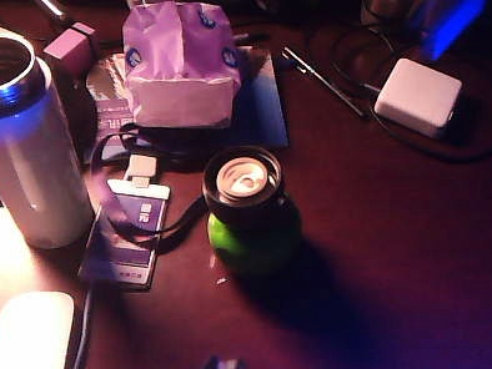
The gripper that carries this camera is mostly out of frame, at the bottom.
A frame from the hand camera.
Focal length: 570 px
Input: Determine if the end effector, advanced 620 mm along its pointing direction, would still be short of the cap at (x=241, y=185). True or false?
Output: False.
Input: Suppose you drive the end effector forward by 420 mm. Would you still come up short of the apple at (x=255, y=243)? True or false?
Output: False.
